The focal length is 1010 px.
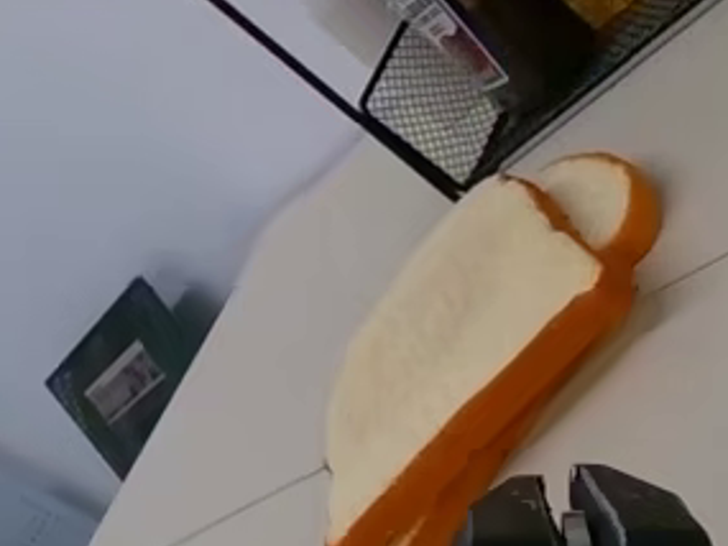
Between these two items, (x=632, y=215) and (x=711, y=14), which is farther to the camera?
(x=711, y=14)

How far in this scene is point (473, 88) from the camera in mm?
470

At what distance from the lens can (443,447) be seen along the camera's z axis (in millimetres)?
273

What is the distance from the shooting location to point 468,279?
1.058 feet

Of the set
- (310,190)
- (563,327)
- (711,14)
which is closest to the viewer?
(563,327)

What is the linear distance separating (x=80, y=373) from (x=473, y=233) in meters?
0.948

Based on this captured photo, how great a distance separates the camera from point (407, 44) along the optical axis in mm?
475

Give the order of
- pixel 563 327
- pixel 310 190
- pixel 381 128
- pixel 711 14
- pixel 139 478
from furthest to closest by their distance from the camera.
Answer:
1. pixel 310 190
2. pixel 139 478
3. pixel 381 128
4. pixel 711 14
5. pixel 563 327

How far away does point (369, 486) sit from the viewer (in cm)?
28.6

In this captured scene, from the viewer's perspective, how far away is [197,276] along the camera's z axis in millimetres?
1048

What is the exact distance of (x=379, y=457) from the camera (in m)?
0.293

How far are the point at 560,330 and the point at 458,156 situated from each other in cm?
22.5

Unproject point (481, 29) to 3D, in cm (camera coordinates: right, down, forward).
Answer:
(5.0, -10.0, 43.3)

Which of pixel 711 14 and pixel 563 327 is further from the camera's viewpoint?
pixel 711 14

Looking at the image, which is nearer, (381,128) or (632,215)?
(632,215)

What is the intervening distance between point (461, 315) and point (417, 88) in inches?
7.47

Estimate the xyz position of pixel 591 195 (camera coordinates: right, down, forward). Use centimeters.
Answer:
(7.0, -2.4, 31.2)

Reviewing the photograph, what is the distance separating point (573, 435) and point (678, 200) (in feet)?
0.270

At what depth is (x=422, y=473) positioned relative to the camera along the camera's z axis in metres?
0.275

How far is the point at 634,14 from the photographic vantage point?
0.427 meters

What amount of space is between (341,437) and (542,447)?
8.7 centimetres

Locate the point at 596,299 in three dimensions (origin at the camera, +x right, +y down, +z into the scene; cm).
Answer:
(6.0, 0.7, 25.6)

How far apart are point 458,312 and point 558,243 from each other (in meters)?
0.043
